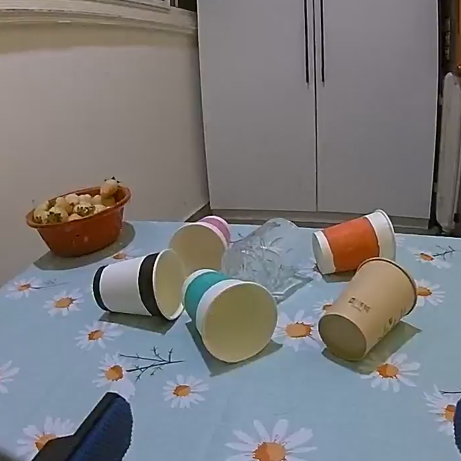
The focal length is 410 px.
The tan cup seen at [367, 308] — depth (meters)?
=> 0.350
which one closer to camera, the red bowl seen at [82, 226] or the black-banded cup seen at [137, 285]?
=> black-banded cup
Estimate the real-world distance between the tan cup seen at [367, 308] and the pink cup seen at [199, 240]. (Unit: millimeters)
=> 239
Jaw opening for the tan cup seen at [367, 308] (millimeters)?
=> 57
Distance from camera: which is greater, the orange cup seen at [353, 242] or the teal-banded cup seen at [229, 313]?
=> orange cup
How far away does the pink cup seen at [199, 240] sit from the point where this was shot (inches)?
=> 19.3
